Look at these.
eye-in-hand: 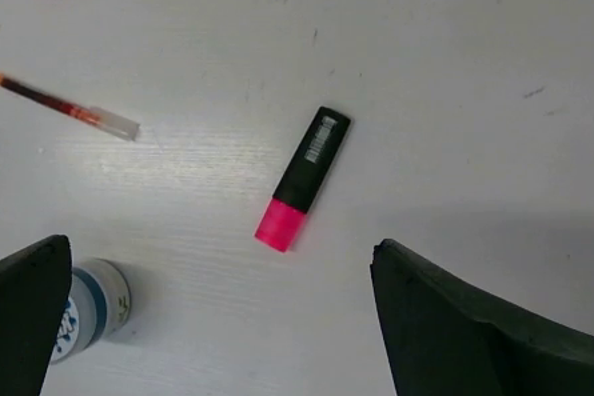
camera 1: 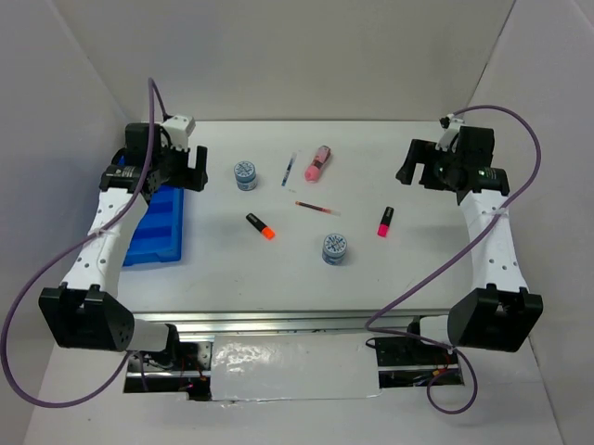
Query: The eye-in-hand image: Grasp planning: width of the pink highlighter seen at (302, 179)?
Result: 27 mm
